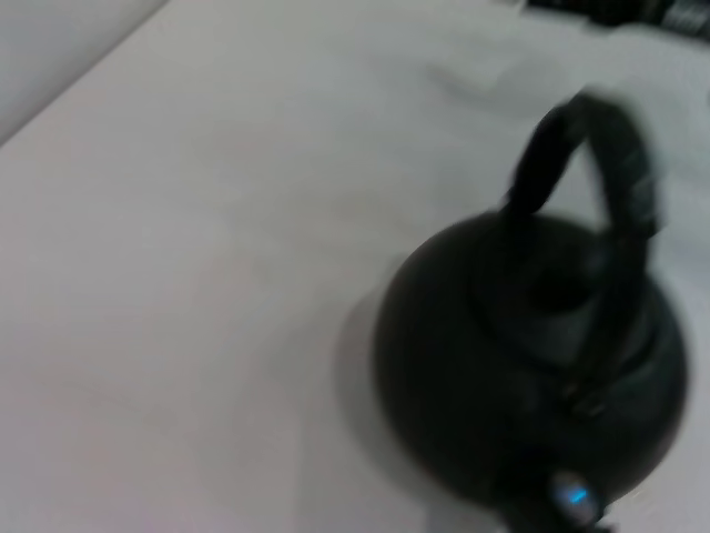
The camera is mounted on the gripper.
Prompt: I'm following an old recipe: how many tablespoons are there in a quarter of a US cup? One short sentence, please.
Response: A quarter of a US cup is 4 tablespoons.

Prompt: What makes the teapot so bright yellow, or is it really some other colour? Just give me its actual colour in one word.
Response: Black

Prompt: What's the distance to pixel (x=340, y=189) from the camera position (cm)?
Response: 38.8

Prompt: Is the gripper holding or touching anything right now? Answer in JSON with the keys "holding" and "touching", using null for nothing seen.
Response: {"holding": null, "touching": null}

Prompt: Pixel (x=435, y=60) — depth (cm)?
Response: 47.8

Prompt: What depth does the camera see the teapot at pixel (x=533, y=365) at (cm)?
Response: 22.2

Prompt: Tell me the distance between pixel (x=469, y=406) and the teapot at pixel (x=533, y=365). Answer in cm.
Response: 2.5

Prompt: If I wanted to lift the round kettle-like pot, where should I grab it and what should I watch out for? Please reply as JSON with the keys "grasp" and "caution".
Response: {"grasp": "the arched handle over the top", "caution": "keep it level in case there is liquid inside, and check whether it is hot"}

